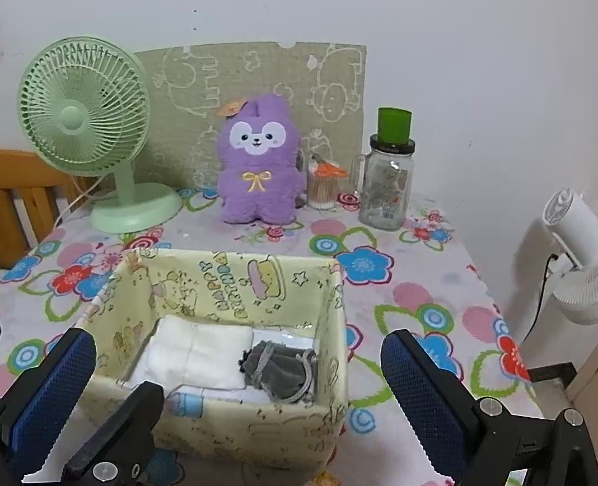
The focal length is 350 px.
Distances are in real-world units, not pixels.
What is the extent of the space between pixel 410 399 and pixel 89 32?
2.435 ft

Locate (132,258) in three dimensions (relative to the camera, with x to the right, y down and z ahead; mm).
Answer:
(-155, 15, 296)

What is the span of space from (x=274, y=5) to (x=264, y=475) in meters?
0.65

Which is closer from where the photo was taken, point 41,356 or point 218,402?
point 218,402

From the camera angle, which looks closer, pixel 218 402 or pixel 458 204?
pixel 218 402

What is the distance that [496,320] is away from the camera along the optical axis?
377mm

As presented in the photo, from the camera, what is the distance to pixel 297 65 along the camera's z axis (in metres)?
0.55

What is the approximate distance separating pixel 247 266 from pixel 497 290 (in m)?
0.76

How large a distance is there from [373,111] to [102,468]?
63.5cm

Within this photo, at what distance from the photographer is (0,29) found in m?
0.44

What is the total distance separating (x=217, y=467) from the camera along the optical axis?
225 millimetres

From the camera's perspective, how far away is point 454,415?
7.3 cm

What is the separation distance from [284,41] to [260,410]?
565mm

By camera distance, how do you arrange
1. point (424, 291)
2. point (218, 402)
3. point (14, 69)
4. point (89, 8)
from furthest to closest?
point (14, 69) > point (89, 8) > point (424, 291) > point (218, 402)

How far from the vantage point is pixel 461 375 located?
0.31 meters

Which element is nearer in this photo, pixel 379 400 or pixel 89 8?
pixel 379 400

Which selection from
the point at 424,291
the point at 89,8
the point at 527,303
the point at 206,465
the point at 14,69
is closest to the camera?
the point at 206,465

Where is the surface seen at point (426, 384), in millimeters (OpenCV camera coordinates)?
(37, 39, 87)

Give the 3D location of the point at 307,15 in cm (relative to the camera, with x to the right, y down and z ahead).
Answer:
(3.1, -38.8, 50.2)

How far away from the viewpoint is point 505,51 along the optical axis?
50.9cm

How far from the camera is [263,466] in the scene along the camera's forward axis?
23.0 centimetres

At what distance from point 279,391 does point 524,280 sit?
821 millimetres

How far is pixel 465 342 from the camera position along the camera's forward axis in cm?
34.7
